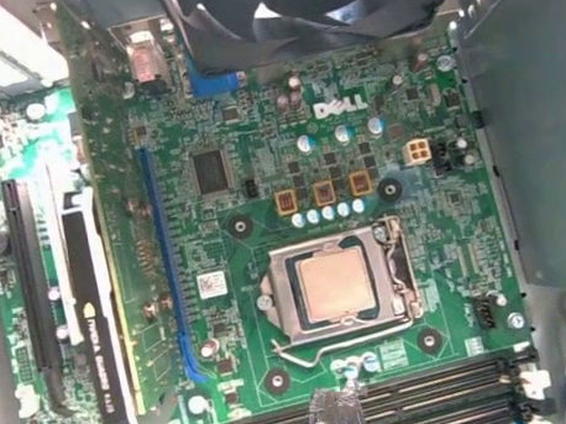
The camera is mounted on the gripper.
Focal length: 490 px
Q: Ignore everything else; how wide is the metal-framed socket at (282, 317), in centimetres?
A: 4.7 centimetres
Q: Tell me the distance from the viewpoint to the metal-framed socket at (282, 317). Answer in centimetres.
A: 23.2 centimetres
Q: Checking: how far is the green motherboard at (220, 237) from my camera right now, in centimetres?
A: 23.7 centimetres
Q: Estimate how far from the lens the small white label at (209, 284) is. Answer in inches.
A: 9.3 inches
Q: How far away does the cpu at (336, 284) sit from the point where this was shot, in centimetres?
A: 23.1 centimetres
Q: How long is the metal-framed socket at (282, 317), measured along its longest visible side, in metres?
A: 0.074 metres
